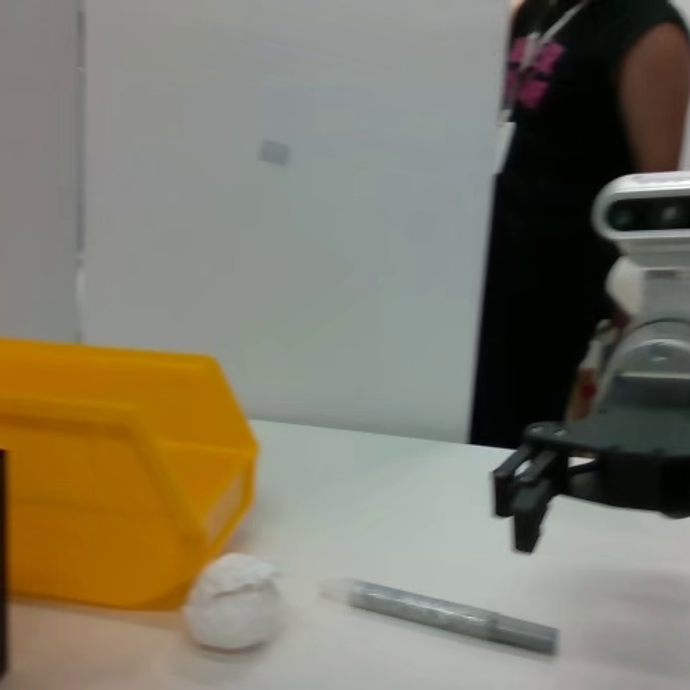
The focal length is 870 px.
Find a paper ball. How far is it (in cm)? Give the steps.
Location: (229, 600)
Endpoints: (182, 612), (279, 593)
Size in pixels = √((279 - 182)² + (612 - 593)²) = 99 px
True size ≈ 5.0 cm
Distance from the camera = focal length · true size / size in pixels = 870 · 5.0 / 99 = 43.9 cm
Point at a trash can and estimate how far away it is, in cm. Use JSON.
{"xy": [61, 459], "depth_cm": 46.5}
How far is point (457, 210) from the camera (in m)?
0.810
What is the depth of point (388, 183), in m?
0.818
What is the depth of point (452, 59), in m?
0.788
